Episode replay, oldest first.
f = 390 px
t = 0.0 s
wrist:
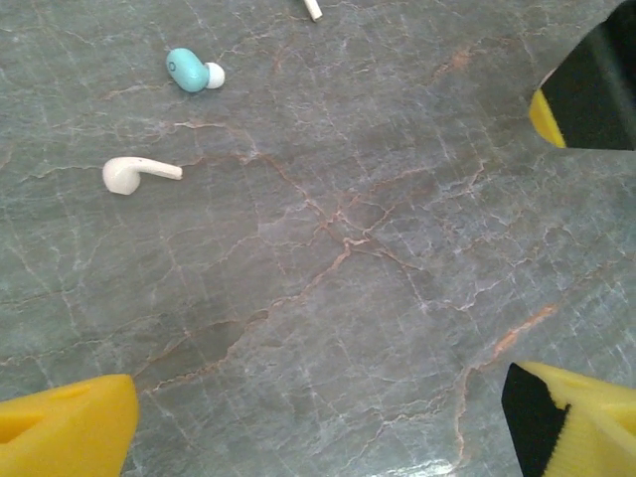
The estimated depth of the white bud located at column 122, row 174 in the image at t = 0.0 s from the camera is 170 millimetres.
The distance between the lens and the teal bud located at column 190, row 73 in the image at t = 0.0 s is 186 millimetres.
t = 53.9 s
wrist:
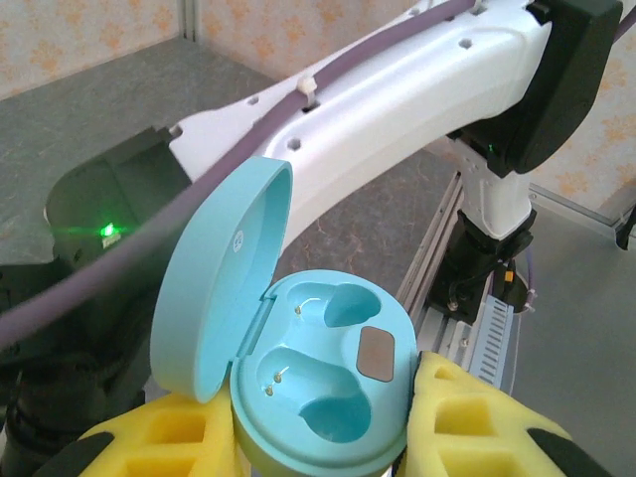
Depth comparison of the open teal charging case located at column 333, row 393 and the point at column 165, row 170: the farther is the point at column 165, row 170.
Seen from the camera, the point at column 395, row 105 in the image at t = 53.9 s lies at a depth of 168 millimetres.
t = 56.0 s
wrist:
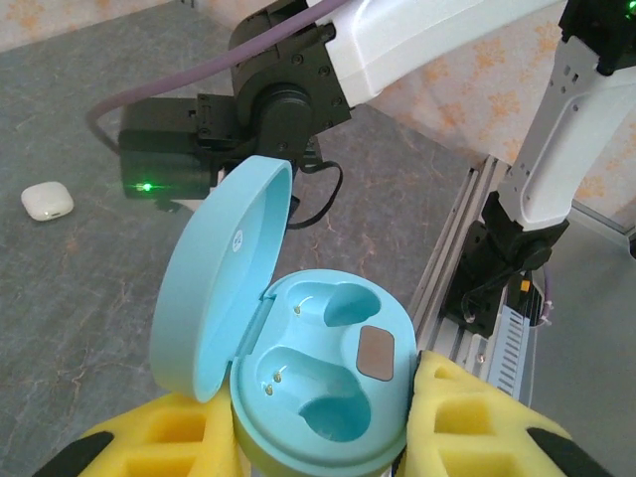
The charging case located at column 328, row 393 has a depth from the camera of 82 millimetres.
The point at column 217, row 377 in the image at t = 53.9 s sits 74 millimetres from the camera.
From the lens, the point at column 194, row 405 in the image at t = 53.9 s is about 70 millimetres away.
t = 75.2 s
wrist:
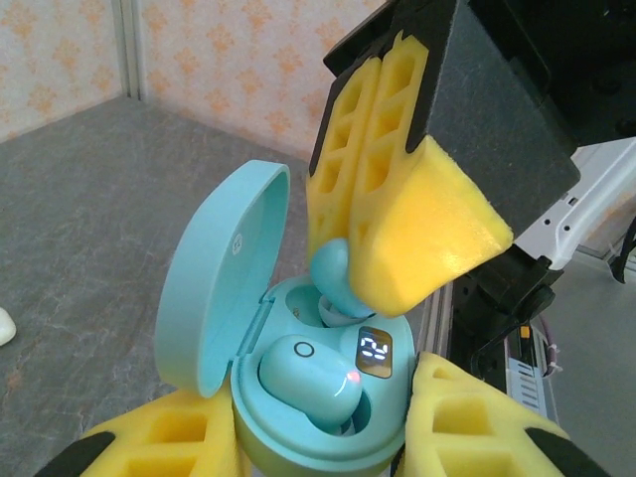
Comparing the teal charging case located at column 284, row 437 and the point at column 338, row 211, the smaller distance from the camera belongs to the teal charging case located at column 284, row 437.
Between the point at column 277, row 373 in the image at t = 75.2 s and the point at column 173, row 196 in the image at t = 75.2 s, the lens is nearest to the point at column 277, row 373 in the image at t = 75.2 s.
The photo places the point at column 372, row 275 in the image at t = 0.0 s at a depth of 204 millimetres.
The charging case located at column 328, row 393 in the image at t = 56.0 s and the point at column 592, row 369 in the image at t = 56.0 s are 576 millimetres apart.
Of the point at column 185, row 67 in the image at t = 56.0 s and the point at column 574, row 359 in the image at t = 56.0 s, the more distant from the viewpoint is the point at column 185, row 67 in the image at t = 56.0 s.
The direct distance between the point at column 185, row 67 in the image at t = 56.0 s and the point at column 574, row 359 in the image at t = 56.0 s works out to 754 millimetres.
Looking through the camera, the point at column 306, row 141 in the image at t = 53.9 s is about 158 millimetres away.
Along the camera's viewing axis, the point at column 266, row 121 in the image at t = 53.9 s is 158 millimetres out.
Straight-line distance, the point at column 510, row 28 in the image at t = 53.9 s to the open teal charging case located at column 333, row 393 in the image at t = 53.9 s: 184 millimetres.
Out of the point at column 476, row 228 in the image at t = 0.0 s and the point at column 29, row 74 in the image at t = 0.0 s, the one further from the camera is the point at column 476, row 228 in the image at t = 0.0 s.
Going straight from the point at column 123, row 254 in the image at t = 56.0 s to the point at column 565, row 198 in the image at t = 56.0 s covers 477 millimetres.
